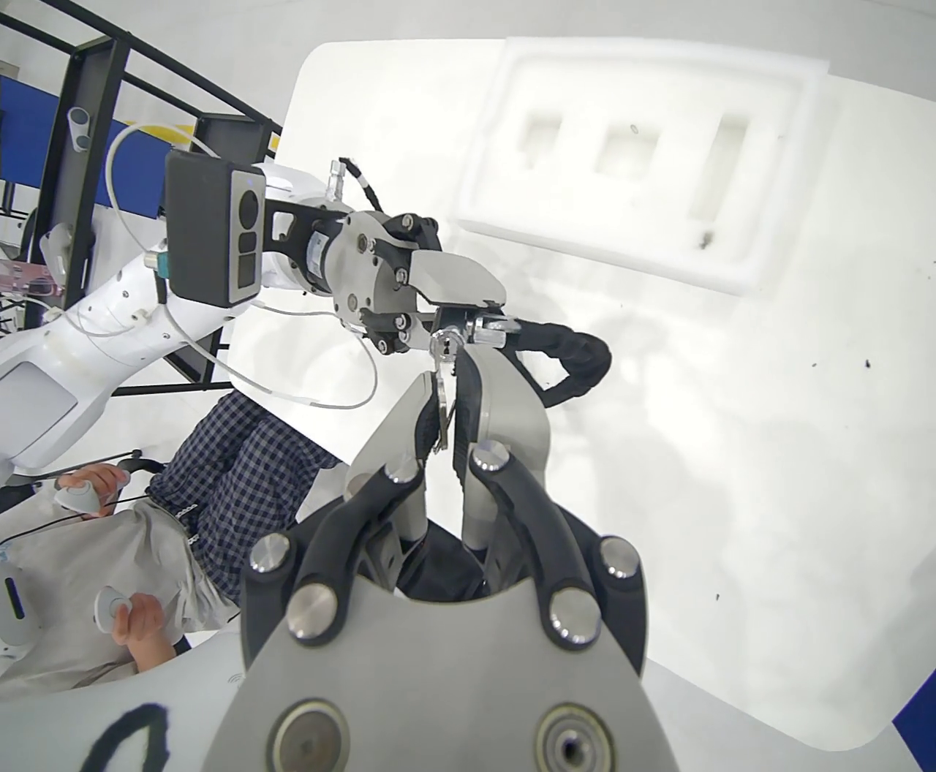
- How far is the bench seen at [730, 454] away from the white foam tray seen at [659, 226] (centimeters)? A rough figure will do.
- around 23 cm
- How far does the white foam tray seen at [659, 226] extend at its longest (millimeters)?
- around 313 mm
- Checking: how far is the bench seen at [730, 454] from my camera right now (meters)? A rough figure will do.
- around 0.33 m
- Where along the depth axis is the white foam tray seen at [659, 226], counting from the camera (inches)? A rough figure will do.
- around 13 in
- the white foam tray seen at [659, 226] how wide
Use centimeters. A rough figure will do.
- around 21 cm
